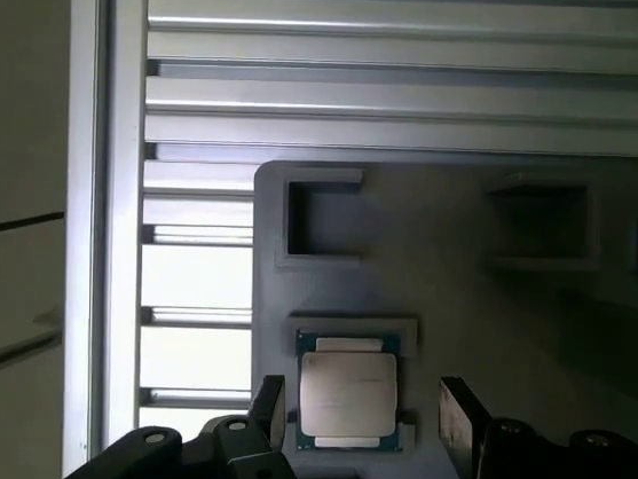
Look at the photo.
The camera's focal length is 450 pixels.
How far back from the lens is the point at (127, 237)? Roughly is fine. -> 9 in
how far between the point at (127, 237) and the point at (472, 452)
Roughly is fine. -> 7 in
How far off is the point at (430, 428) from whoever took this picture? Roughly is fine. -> 8 in
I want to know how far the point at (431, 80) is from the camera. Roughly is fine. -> 9 in
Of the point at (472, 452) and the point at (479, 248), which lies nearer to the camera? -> the point at (472, 452)
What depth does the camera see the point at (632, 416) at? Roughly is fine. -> 8 in
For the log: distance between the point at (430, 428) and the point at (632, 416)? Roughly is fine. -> 4 in
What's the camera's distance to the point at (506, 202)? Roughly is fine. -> 8 in
